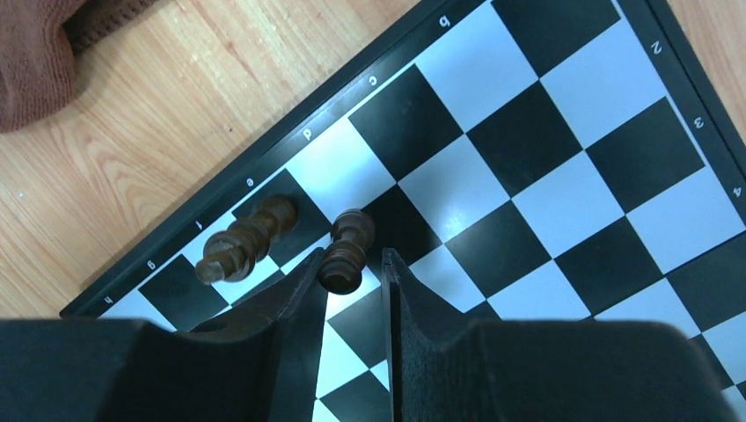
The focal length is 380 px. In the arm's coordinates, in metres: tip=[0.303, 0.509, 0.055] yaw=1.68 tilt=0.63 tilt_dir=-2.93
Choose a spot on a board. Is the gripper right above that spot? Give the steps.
Board: pixel (519, 131)
Where the gripper would land: (354, 258)
Error right in the picture ~ 0.060 m
Error up in the picture ~ 0.050 m
Picture right, in the arm's axes = (cos(yaw), sin(yaw)) = (cos(1.68), sin(1.68)) = (-0.109, 0.994)
Picture up, in the arm's axes = (-sin(yaw), cos(yaw)) = (-0.994, -0.109)
Move = error right * picture right + error up * picture up = 0.060 * (-0.109, 0.994) + 0.050 * (-0.994, -0.109) = (-0.056, 0.054) m
Target = tip + move = (0.303, 0.509) + (-0.056, 0.054) = (0.247, 0.563) m
Length of the move = sqrt((-0.056)**2 + 0.054**2) = 0.078 m
Lined up (within 0.02 m)? 0.078 >= 0.02, so no
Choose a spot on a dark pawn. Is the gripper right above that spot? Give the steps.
Dark pawn: pixel (353, 229)
Where the gripper would land: (354, 258)
Error right in the picture ~ 0.000 m
Error up in the picture ~ 0.014 m
Picture right, in the arm's axes = (cos(yaw), sin(yaw)) = (cos(1.68), sin(1.68)) = (-0.109, 0.994)
Picture up, in the arm's axes = (-sin(yaw), cos(yaw)) = (-0.994, -0.109)
Move = error right * picture right + error up * picture up = 0.000 * (-0.109, 0.994) + 0.014 * (-0.994, -0.109) = (-0.014, -0.002) m
Target = tip + move = (0.303, 0.509) + (-0.014, -0.002) = (0.289, 0.507) m
Length of the move = sqrt((-0.014)**2 + (-0.002)**2) = 0.014 m
Lined up (within 0.02 m)? 0.014 < 0.02, so yes
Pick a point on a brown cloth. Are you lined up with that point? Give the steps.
Brown cloth: pixel (50, 28)
Where the gripper would land: (354, 258)
Error right in the picture ~ -0.106 m
Error up in the picture ~ 0.084 m
Picture right, in the arm's axes = (cos(yaw), sin(yaw)) = (cos(1.68), sin(1.68)) = (-0.109, 0.994)
Picture up, in the arm's axes = (-sin(yaw), cos(yaw)) = (-0.994, -0.109)
Move = error right * picture right + error up * picture up = -0.106 * (-0.109, 0.994) + 0.084 * (-0.994, -0.109) = (-0.072, -0.115) m
Target = tip + move = (0.303, 0.509) + (-0.072, -0.115) = (0.231, 0.394) m
Length of the move = sqrt((-0.072)**2 + (-0.115)**2) = 0.136 m
Lined up (within 0.02 m)? 0.136 >= 0.02, so no
